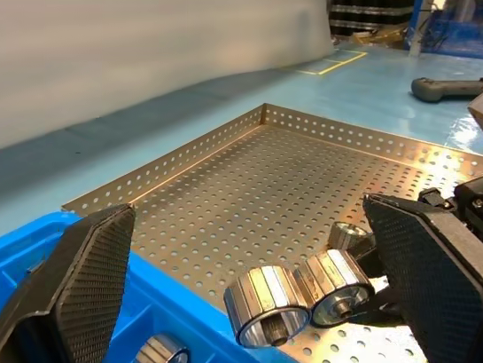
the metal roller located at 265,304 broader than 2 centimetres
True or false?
true
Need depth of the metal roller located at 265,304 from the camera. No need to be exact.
The metal roller located at 265,304 sits about 14 centimetres away.
